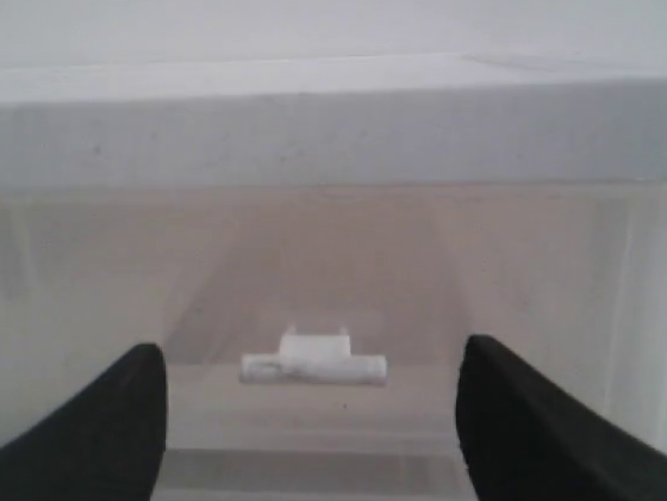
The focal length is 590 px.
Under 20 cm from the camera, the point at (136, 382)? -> Yes.
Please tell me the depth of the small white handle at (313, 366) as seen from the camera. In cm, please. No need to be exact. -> Approx. 12 cm.
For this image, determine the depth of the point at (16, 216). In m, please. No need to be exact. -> Approx. 0.13 m.
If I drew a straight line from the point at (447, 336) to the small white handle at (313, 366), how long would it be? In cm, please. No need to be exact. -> Approx. 3 cm.
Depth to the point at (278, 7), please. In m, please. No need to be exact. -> Approx. 0.34 m.
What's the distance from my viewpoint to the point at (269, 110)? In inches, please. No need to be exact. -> Approx. 4 in.
